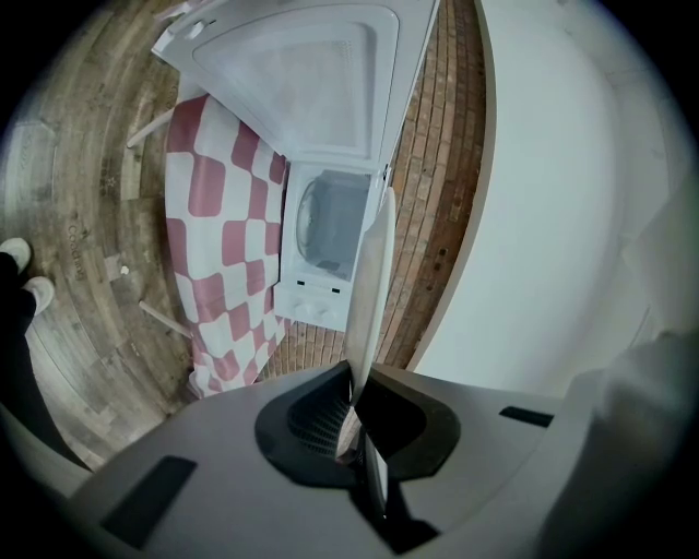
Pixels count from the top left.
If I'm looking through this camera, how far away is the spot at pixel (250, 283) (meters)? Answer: Somewhere near 0.346 m.
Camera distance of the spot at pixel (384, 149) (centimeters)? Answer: Estimated at 24.3 cm.
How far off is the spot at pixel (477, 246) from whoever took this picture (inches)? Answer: Roughly 22.3 in from the viewpoint.
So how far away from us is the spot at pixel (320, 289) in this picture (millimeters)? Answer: Maybe 443 mm.
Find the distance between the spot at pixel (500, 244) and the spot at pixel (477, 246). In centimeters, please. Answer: Estimated: 12.1 cm.
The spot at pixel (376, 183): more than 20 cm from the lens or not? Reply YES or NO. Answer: YES
